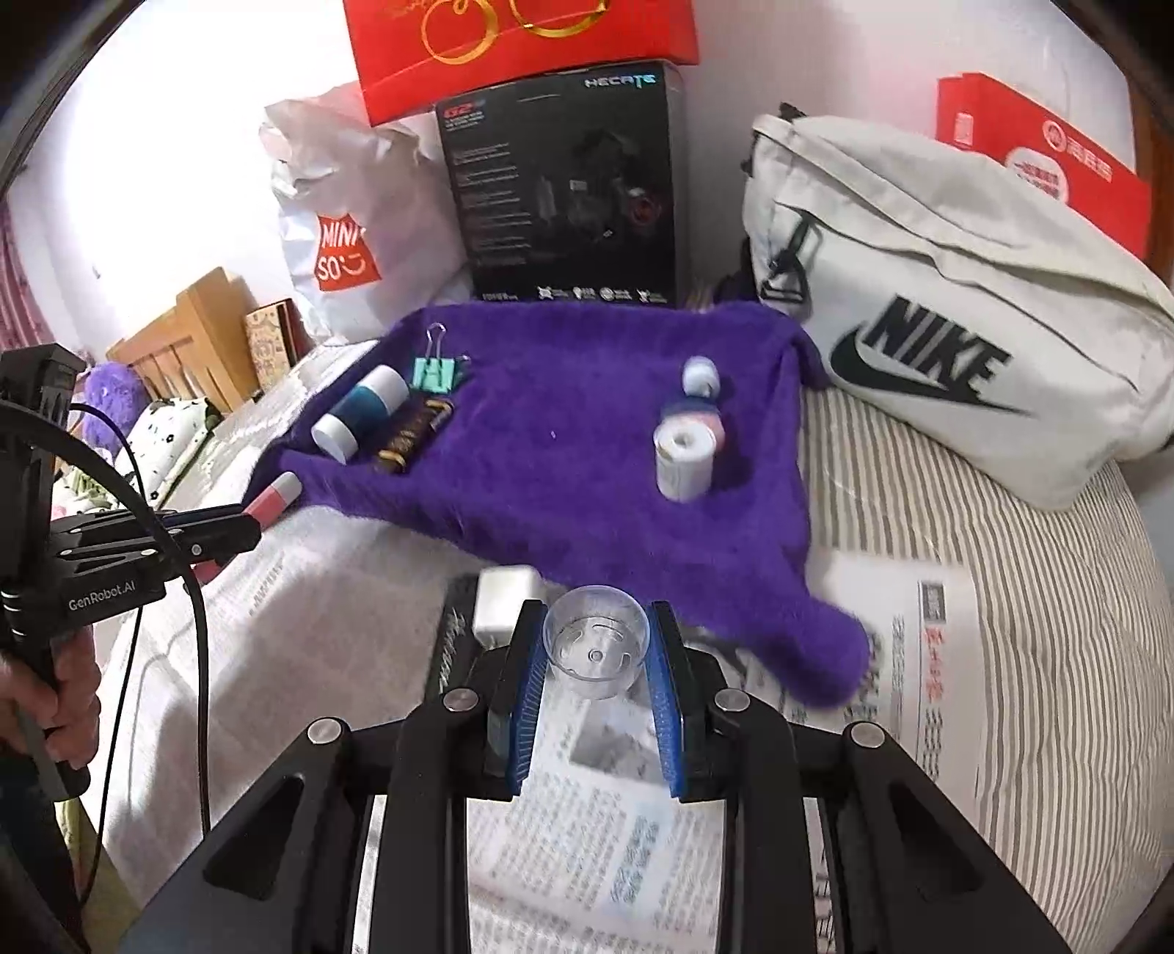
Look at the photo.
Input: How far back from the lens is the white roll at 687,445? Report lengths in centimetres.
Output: around 22.4 cm
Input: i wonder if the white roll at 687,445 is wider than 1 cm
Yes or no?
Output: yes
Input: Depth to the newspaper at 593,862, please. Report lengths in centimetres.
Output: around 12.4 cm
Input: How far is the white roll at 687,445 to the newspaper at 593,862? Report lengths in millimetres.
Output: around 192 mm
